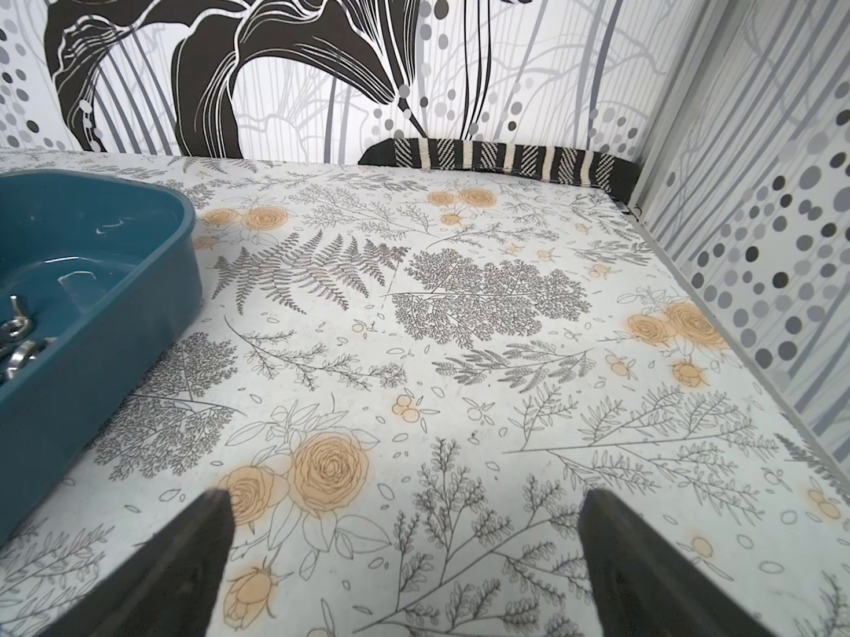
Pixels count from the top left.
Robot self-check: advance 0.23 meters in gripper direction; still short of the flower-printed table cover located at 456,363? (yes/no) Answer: no
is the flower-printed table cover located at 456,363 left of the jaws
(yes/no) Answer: no
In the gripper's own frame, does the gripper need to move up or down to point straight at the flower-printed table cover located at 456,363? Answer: down
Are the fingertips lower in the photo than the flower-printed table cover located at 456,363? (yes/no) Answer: yes
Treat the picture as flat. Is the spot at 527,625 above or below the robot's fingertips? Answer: below
